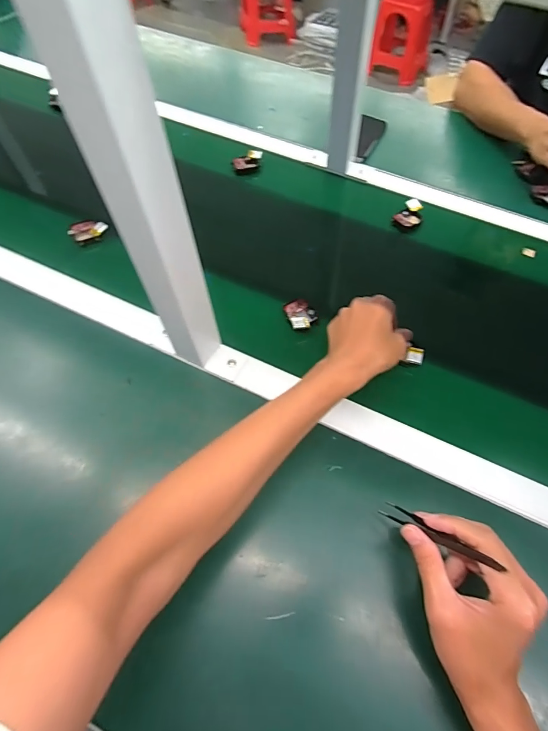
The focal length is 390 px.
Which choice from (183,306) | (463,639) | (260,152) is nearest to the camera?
(463,639)

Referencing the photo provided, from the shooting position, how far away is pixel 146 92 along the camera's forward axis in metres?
0.25

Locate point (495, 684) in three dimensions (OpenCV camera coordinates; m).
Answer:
(0.158, 0.225, 0.270)

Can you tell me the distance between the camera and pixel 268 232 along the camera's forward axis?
766 mm

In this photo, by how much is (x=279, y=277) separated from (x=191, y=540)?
2.101 ft

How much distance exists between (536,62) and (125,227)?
0.95 metres

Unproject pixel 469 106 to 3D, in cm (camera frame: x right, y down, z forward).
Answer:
(39.5, -52.4, 73.3)

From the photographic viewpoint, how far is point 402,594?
0.37 m

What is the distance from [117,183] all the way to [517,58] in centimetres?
92.7

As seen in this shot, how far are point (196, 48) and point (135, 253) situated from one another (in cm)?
90.5

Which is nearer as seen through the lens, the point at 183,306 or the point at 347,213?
the point at 183,306

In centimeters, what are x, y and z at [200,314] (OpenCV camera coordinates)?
(-7.4, -5.5, 42.2)

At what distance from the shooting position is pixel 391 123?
78.7cm

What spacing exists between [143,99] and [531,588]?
420mm

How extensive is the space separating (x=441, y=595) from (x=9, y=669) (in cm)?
27.1

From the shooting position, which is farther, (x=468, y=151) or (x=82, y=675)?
(x=468, y=151)

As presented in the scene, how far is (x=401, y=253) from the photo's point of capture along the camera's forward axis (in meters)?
0.87

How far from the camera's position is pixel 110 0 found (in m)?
0.21

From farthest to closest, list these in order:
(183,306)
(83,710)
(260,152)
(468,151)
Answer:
(468,151)
(260,152)
(183,306)
(83,710)

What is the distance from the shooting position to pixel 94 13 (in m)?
0.20

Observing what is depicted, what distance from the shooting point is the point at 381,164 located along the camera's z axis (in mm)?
834

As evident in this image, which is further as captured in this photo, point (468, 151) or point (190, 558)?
point (468, 151)

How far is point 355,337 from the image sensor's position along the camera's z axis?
1.294 feet
